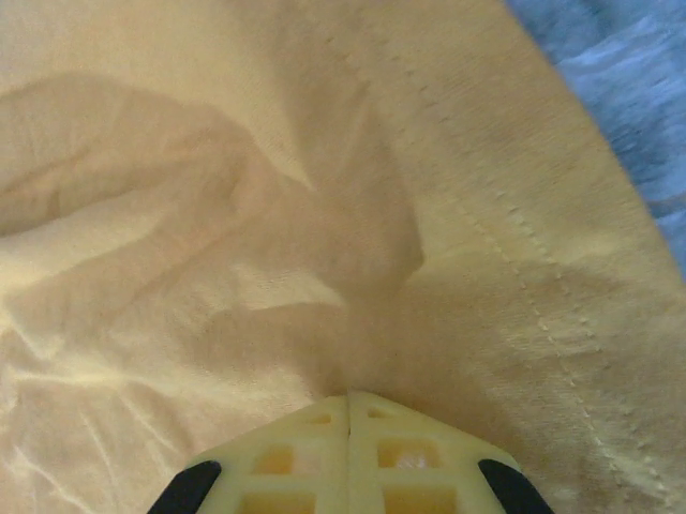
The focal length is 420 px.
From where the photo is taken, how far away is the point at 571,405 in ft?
0.25

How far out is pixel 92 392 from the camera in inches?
6.04

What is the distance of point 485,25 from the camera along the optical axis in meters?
0.07

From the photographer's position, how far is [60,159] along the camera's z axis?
4.93 inches

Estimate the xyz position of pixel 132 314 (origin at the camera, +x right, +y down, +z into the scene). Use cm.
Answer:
(-6.6, 1.8, 13.0)

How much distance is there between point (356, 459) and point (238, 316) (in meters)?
0.06

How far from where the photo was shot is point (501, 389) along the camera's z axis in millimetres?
82

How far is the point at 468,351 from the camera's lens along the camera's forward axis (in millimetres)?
83

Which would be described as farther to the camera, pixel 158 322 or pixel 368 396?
pixel 158 322

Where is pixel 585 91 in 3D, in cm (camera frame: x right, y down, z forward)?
(3.9, -2.7, 6.7)

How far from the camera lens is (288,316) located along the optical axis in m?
0.10

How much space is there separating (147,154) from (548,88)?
3.69 inches

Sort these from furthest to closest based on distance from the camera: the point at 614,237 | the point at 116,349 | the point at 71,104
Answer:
the point at 116,349 → the point at 71,104 → the point at 614,237

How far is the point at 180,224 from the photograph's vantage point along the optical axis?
11.2 cm

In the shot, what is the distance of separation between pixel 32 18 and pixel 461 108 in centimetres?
12.3

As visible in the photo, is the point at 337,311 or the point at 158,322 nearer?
the point at 337,311

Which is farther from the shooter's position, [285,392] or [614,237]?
[285,392]

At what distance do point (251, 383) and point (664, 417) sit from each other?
0.296 ft

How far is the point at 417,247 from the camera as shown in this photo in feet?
0.27

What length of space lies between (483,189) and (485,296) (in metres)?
0.02

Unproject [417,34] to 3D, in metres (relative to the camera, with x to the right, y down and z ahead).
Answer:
(0.013, -0.041, 0.076)

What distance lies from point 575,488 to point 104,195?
0.454ft

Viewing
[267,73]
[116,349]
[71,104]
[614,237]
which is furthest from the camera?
[116,349]
